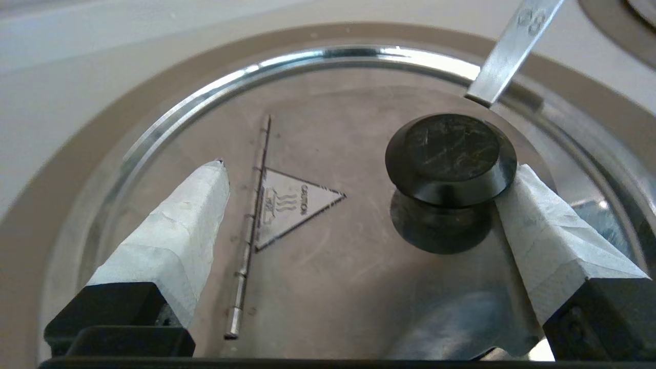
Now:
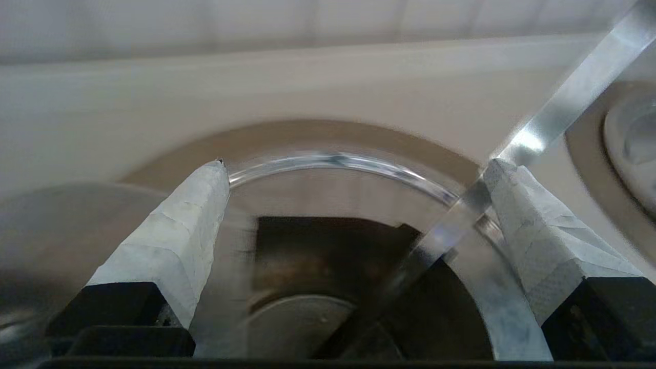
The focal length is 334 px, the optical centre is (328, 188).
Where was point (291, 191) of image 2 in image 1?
[305, 90]
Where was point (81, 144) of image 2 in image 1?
[93, 83]
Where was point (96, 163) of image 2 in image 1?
[110, 96]
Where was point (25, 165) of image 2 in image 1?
[44, 106]
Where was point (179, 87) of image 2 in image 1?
[180, 21]
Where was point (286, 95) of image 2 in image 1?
[287, 15]
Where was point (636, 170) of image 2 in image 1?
out of view
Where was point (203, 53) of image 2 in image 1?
out of view
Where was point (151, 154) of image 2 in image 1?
[161, 80]
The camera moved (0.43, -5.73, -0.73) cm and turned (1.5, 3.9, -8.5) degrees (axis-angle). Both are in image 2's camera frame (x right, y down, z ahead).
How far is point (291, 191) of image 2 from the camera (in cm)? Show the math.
In image 1: (305, 90)
Lens distortion: small
Without the rotation = (305, 90) rotated by (-1.5, -3.9, 8.5) degrees = (296, 95)
Disparity in y = 95 - 191 = -96 px
Pixels from centre = 95 - 188 = -93 px
Depth = (focal length * move down - pixels from centre * move ahead) / disparity = (334 * (-5.73) - (-93) * (-0.73)) / (-96) = (-1913.82 - 67.89) / (-96) = -1981.71 / (-96) = 20.6 cm
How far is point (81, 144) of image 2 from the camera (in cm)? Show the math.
In image 1: (93, 83)
Lens distortion: small
Without the rotation = (93, 83) rotated by (-1.5, -3.9, 8.5) degrees = (78, 51)
Disparity in y = 51 - 144 = -93 px
Pixels from centre = 51 - 188 = -137 px
Depth = (focal length * move down - pixels from centre * move ahead) / disparity = (334 * (-5.73) - (-137) * (-0.73)) / (-93) = (-1913.82 - 100.01) / (-93) = -2013.83 / (-93) = 21.7 cm
